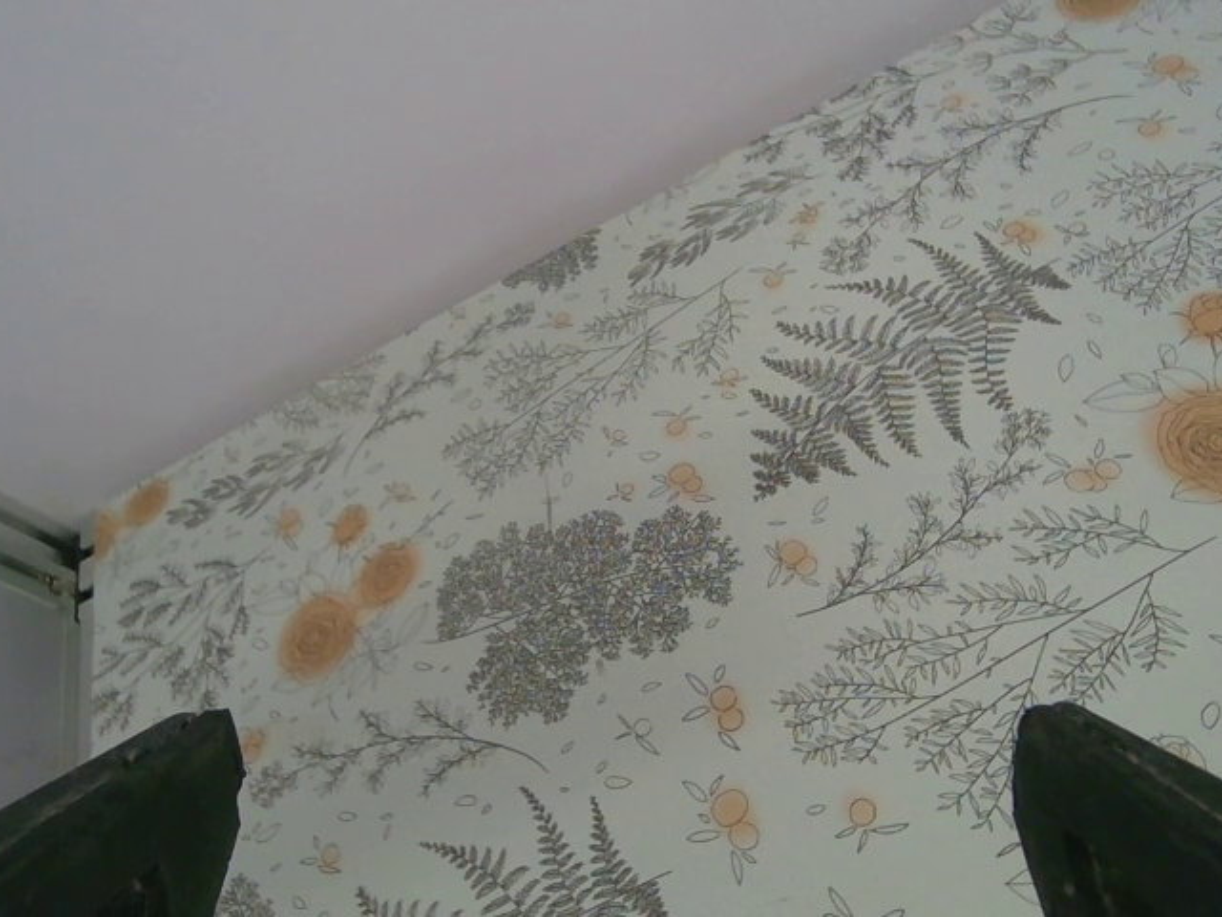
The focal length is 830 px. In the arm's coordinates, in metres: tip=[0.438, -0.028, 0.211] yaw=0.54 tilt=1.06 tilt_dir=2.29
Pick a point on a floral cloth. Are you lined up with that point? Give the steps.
Floral cloth: pixel (863, 440)
Where the gripper would land, going straight down: (825, 915)
Gap right in the image: about 0.040 m
Gap up in the image: about 0.166 m
Image right, in the arm's axes = (cos(yaw), sin(yaw)) = (cos(0.54), sin(0.54)) = (0.858, 0.514)
Image up, in the arm's axes = (-sin(yaw), cos(yaw)) = (-0.514, 0.858)
Move = gap right * image right + gap up * image up = 0.040 * (0.858, 0.514) + 0.166 * (-0.514, 0.858) = (-0.051, 0.163) m
Goal = tip + move = (0.438, -0.028) + (-0.051, 0.163) = (0.387, 0.135) m
Length of the move = sqrt((-0.051)^2 + 0.163^2) = 0.171 m
Lined up (within 0.02 m)? 0.171 >= 0.02, so no
